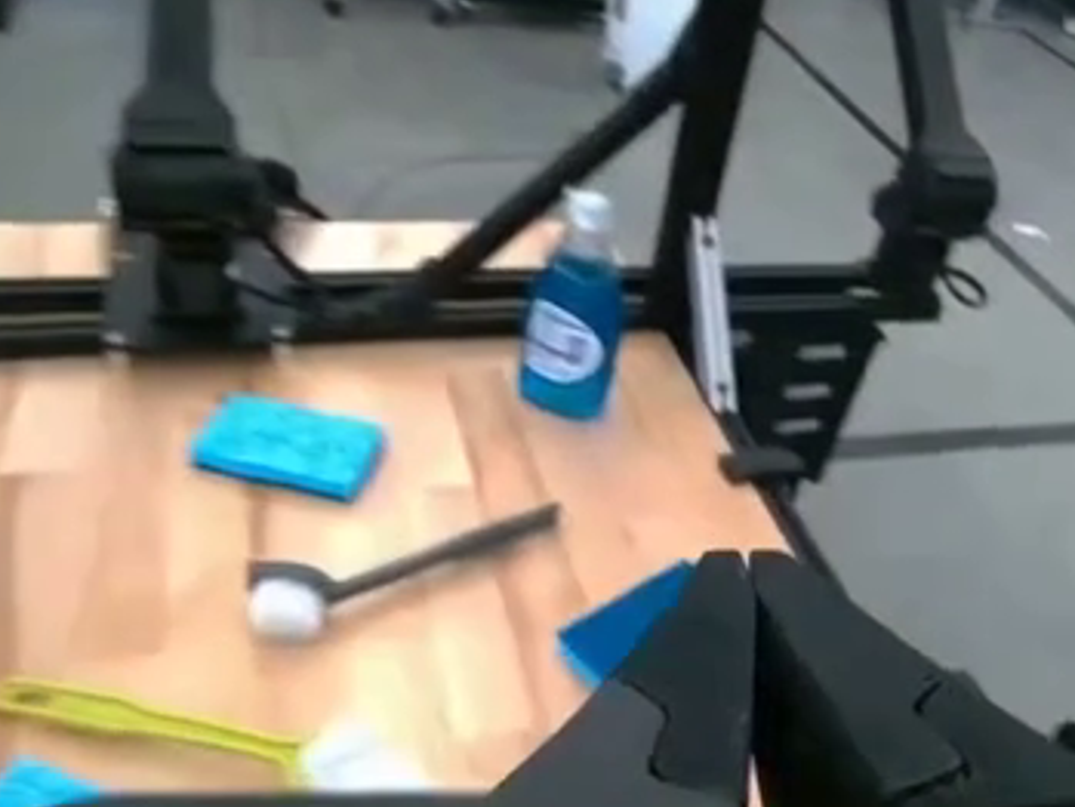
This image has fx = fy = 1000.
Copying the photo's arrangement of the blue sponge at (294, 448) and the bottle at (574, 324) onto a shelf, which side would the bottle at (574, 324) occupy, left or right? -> Right.
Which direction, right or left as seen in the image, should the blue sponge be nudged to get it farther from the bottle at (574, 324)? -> Left.
